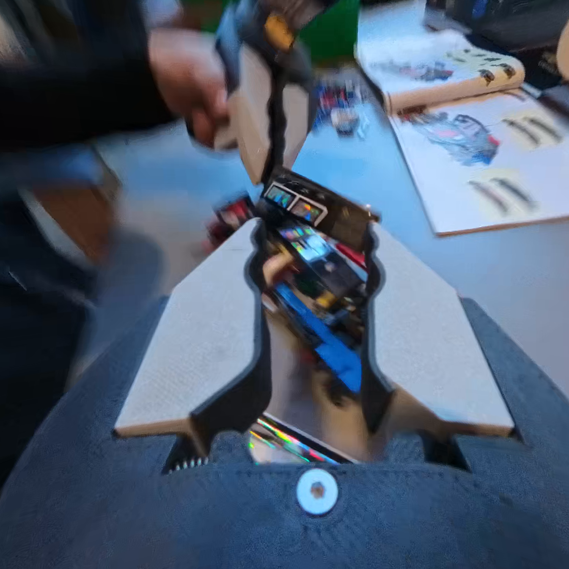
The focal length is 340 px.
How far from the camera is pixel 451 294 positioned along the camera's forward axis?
0.300 ft

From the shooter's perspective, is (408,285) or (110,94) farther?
(110,94)

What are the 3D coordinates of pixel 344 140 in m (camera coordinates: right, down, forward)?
(0.084, -0.198, 0.447)

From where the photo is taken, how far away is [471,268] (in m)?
0.294

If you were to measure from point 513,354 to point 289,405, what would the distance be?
0.204 meters

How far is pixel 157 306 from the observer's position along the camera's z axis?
0.094 metres

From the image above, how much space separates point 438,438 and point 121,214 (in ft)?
1.490

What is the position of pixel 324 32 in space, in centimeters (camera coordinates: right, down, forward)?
(7.4, -45.5, 57.6)

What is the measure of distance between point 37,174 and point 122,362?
568mm

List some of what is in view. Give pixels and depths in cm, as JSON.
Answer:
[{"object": "open instruction booklet", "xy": [503, 167], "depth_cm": 35.5}, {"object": "car", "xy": [323, 295], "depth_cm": 24.8}]

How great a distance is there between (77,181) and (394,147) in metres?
0.483

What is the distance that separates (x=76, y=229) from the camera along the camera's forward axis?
4.010ft

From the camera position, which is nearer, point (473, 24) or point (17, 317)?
point (17, 317)

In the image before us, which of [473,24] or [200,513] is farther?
[473,24]

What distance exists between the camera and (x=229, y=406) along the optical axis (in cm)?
7.0

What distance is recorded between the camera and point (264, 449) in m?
0.246

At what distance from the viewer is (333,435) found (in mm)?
241

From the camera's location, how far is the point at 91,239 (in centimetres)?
126.4
